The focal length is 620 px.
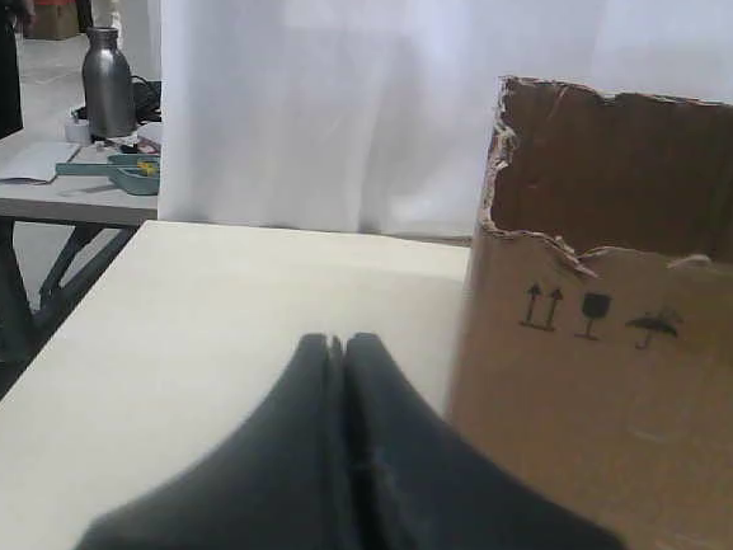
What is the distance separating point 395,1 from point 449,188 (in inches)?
7.92

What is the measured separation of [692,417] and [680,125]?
1.011 feet

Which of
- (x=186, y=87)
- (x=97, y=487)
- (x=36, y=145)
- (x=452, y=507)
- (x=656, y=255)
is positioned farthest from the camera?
(x=36, y=145)

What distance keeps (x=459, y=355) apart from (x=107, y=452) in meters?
0.248

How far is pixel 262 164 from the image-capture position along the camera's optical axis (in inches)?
26.61

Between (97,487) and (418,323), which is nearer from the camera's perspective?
(97,487)

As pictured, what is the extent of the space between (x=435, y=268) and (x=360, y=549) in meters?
0.569

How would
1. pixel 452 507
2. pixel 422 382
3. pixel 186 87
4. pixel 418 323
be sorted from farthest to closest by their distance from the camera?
pixel 186 87 → pixel 418 323 → pixel 422 382 → pixel 452 507

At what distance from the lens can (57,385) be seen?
17.62 inches

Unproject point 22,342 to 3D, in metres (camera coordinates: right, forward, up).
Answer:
(-0.496, 0.902, -0.097)

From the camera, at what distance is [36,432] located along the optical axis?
40.6 centimetres

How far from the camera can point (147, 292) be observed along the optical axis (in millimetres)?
567

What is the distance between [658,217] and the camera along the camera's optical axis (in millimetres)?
520

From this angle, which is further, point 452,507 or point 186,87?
point 186,87

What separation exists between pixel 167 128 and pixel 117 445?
0.371m

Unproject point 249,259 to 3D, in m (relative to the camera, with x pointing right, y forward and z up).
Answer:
(-0.119, 0.635, 0.016)

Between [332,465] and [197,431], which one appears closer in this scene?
[332,465]

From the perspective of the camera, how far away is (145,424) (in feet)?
1.374

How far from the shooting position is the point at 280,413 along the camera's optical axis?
0.085 meters

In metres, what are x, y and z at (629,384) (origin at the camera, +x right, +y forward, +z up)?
(0.102, 0.250, -0.042)

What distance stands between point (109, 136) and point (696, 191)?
2.710ft

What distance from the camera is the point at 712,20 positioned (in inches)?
24.64

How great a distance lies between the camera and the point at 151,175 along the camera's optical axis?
79.0cm
